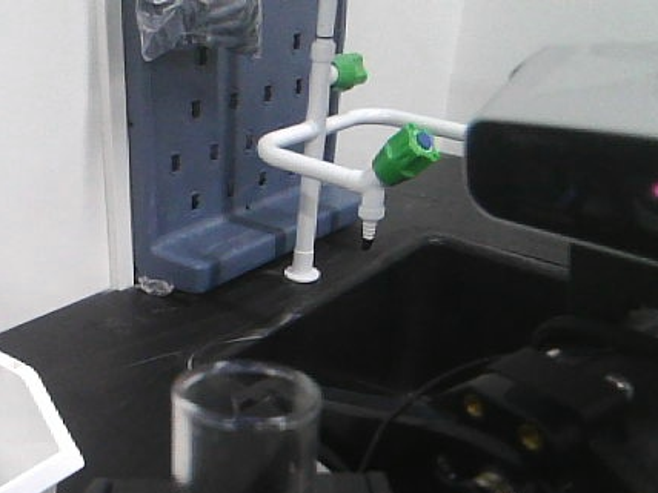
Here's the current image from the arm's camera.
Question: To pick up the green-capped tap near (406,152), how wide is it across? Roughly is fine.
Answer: 4 cm

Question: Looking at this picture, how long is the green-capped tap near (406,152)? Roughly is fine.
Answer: 6 cm

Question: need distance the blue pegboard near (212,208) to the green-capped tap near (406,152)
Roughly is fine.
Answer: 36 cm

